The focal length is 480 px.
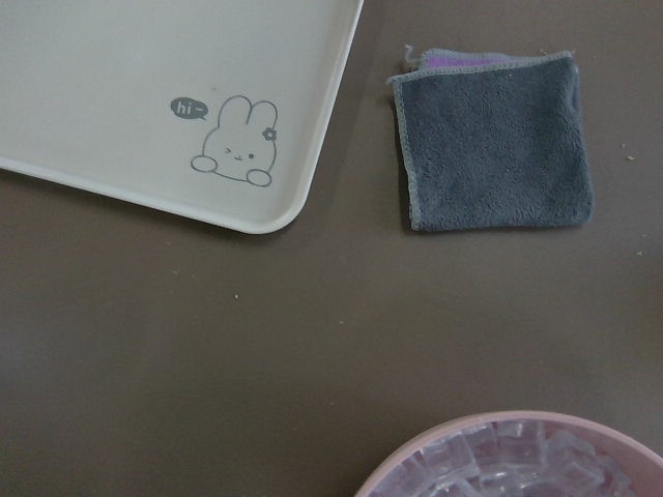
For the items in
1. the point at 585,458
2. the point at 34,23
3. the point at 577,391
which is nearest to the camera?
the point at 585,458

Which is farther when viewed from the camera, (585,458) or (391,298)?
(391,298)

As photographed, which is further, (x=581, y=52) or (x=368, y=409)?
(x=581, y=52)

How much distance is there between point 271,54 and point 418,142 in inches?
5.03

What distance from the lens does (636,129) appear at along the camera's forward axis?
34.0cm

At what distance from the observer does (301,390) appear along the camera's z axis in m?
0.322

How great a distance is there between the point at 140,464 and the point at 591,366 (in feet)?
1.008

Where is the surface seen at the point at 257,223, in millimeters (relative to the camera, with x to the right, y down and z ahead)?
(-53, -17, 336)

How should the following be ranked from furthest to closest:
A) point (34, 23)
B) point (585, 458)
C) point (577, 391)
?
point (34, 23)
point (577, 391)
point (585, 458)

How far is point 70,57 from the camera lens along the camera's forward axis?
14.23 inches

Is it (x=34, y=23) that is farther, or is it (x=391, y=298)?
(x=34, y=23)

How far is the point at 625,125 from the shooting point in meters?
0.341

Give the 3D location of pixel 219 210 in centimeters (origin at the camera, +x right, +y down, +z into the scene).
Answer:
(-8.1, -2.6, 34.0)

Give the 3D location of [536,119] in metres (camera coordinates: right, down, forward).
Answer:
(0.141, -0.088, 0.332)

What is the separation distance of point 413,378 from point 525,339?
0.080m

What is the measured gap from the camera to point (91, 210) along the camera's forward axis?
344 millimetres

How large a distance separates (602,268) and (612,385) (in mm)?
78

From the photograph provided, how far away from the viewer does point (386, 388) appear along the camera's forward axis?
0.321m

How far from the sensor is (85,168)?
348 millimetres

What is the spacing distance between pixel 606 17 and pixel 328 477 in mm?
384

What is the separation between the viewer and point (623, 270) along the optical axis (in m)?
0.327

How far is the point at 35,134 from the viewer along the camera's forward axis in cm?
35.3

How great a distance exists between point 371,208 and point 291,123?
85 mm
